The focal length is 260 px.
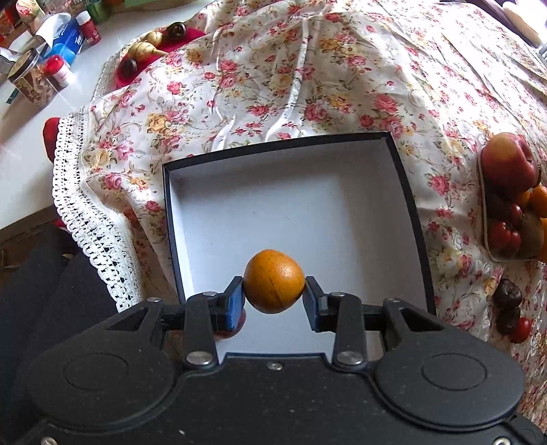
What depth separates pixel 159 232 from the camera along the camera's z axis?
0.215 meters

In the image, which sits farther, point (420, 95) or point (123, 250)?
point (420, 95)

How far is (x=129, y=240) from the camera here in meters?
0.210

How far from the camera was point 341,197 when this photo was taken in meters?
0.236

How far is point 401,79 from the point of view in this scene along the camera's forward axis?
244 mm

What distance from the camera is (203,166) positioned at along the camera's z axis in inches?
8.15

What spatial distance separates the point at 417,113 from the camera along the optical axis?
237 mm

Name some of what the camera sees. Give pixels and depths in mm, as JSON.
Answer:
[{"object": "smooth orange fruit", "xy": [273, 280], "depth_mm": 122}, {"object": "white box", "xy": [407, 191], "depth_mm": 209}]

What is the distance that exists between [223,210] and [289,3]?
0.333 meters

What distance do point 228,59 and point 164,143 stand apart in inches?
6.39

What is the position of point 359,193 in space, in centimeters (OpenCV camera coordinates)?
(8.0, -2.9, 23.8)

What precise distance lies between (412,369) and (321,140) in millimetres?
194

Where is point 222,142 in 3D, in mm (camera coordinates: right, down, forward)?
(-54, -81, 245)

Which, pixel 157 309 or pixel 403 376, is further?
pixel 157 309

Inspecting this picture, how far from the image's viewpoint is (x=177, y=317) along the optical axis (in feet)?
0.289

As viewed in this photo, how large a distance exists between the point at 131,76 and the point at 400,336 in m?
0.467

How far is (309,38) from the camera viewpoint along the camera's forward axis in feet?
0.910

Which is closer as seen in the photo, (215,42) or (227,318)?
(227,318)
